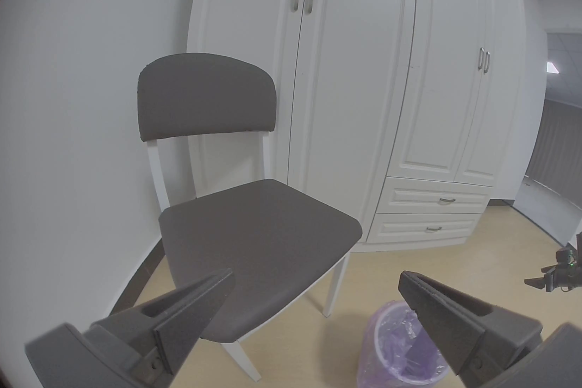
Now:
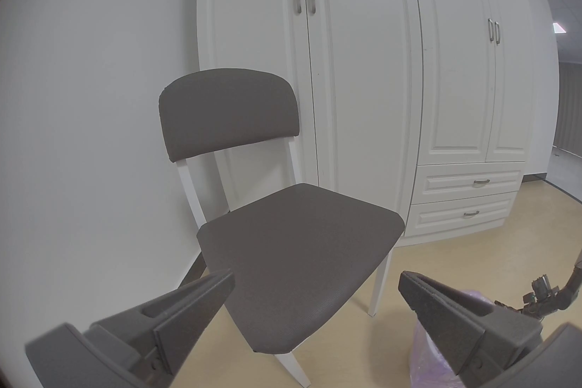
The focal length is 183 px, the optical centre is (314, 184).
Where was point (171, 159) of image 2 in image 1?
[143, 138]
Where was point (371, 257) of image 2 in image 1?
[325, 259]
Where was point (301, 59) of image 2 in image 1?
[288, 56]
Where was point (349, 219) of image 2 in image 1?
[310, 219]
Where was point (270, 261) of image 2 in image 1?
[226, 251]
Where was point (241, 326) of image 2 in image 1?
hidden
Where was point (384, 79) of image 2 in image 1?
[366, 89]
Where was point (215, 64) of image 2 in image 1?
[202, 49]
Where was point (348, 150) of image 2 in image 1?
[320, 153]
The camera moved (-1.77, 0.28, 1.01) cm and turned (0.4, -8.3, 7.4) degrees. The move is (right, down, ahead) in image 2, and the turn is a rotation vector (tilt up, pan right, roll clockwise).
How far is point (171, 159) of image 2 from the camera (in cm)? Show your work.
Match in image 1: (143, 138)
Lens distortion: too large to triangulate
Estimated depth ~ 35.0 cm
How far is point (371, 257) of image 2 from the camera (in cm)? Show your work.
Match in image 1: (325, 259)
Lens distortion: too large to triangulate
Estimated depth ~ 29.5 cm
